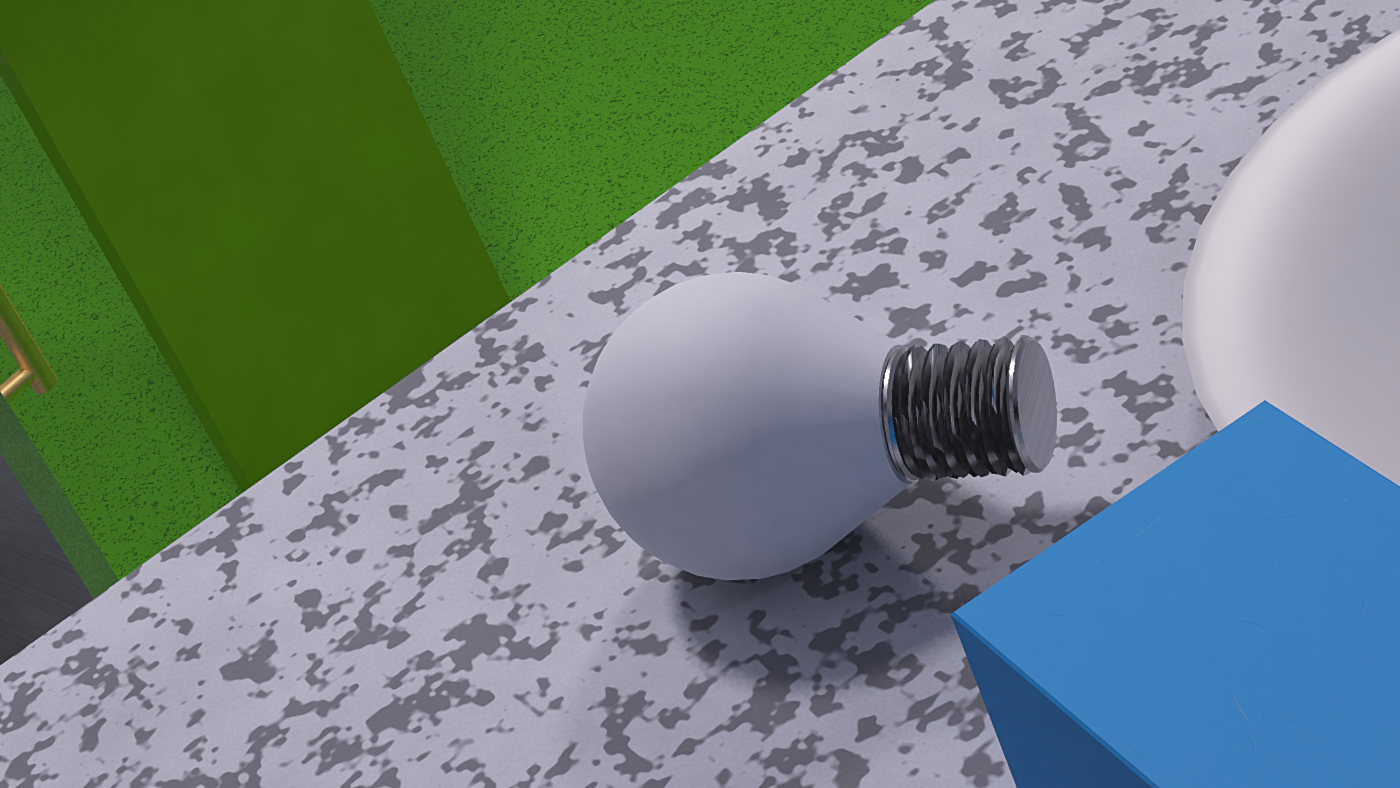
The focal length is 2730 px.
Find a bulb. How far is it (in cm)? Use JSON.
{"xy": [791, 422], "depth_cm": 49.4}
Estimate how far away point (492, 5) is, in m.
2.30
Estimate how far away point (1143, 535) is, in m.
0.41
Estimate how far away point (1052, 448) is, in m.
0.50
